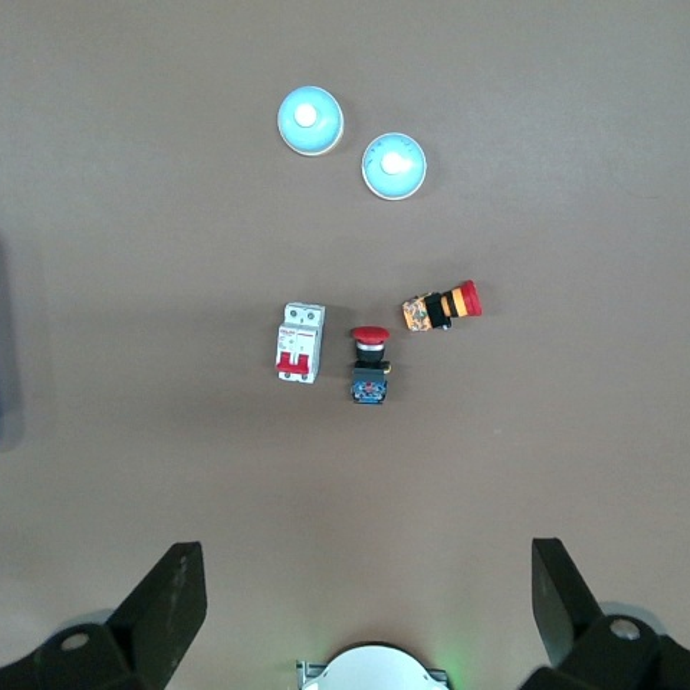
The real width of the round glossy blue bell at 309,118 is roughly 6.0 cm.
